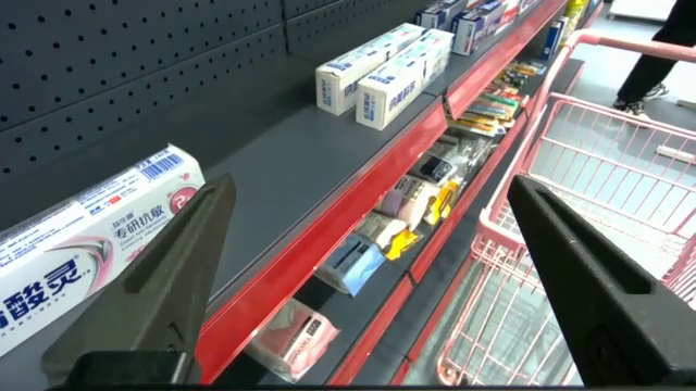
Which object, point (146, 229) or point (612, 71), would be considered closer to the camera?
point (146, 229)

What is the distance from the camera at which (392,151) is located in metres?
0.408

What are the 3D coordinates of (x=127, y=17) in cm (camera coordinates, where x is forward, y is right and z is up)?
(42.2, -26.3, 22.3)

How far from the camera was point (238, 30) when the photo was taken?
0.546 metres

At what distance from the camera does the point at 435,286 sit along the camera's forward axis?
3.963 ft

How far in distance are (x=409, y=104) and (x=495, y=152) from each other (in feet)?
2.312

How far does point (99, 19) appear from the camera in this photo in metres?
0.401

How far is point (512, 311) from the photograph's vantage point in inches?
49.54

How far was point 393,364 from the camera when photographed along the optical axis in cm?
103.6

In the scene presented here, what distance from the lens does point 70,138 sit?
1.373ft

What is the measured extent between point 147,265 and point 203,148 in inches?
14.28

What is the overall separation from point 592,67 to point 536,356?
243.6 cm

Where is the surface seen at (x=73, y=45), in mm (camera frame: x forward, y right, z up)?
(390, -303, 176)

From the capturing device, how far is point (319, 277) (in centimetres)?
77.6

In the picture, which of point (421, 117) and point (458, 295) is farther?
point (458, 295)

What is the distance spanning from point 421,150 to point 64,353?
1.415 feet

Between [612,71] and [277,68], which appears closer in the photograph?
[277,68]
